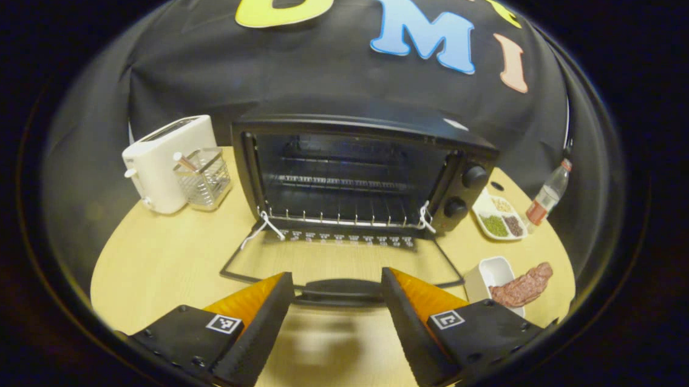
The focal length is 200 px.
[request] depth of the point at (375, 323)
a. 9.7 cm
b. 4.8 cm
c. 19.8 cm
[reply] c.
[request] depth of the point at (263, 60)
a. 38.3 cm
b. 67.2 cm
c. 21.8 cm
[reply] a.
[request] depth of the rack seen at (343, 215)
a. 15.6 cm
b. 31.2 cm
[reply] b.
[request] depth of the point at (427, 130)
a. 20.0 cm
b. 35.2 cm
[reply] a.
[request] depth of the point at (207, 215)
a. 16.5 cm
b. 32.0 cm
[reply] b.
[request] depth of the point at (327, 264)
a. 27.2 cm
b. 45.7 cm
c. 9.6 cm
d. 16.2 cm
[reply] a.
